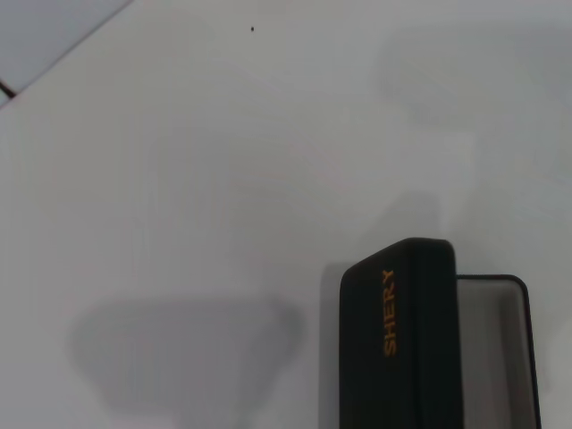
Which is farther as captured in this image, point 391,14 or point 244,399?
point 391,14

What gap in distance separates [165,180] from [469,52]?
18.2cm

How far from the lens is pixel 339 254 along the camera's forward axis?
0.274 metres

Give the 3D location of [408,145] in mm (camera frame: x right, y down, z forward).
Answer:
(68, -38, 290)

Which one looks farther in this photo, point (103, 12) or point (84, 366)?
point (103, 12)

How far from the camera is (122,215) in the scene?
0.296m

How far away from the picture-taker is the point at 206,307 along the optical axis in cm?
27.4

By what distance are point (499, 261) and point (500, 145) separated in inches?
2.45

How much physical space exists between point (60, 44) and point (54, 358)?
0.190 metres

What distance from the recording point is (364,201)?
0.282 metres

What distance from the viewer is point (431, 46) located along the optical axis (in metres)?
0.308

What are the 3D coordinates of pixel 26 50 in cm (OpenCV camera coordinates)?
(-15.3, -10.1, 33.2)

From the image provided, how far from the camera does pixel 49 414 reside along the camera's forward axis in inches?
10.50

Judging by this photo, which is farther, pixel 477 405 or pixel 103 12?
pixel 103 12

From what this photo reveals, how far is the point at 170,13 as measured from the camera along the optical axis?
1.106 ft

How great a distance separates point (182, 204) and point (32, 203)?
8.6cm

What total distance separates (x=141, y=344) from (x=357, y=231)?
12.2cm

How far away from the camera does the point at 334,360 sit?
259 mm

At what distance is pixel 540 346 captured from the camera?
0.250 meters

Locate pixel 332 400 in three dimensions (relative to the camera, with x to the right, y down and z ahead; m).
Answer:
(0.024, 0.085, 0.253)

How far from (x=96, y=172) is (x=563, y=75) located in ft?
0.849
